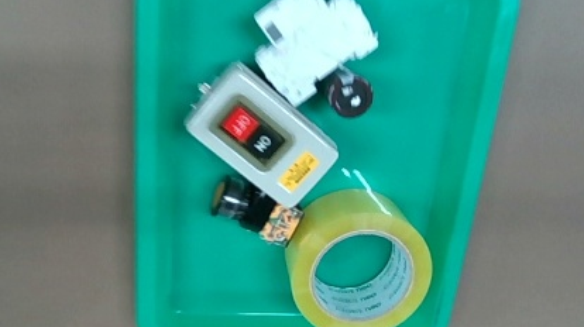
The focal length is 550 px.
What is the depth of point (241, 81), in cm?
36.1
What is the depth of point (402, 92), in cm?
41.9
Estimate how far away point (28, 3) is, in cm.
38.0
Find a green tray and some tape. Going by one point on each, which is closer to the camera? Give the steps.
Green tray: pixel (440, 4), depth ≈ 39.7 cm
Tape: pixel (366, 309), depth ≈ 44.7 cm
Depths: 39.7 < 44.7
Answer: green tray
